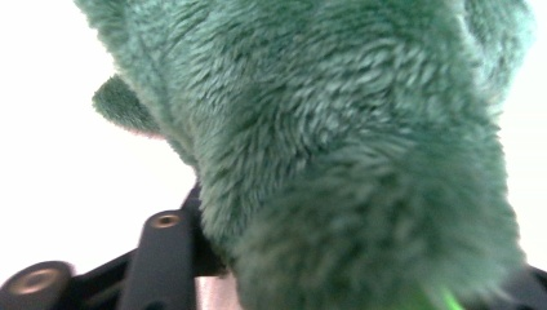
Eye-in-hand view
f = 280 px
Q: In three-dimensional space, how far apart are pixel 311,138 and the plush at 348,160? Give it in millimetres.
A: It comes to 11 millimetres.
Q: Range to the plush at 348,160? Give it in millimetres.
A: Its depth is about 67 millimetres.
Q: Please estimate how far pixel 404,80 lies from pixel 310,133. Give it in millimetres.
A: Approximately 26 millimetres.
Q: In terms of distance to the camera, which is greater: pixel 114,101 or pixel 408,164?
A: Pixel 114,101.
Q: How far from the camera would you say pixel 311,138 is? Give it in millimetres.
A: Around 71 millimetres.
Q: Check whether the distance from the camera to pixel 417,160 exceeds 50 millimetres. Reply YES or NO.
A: YES
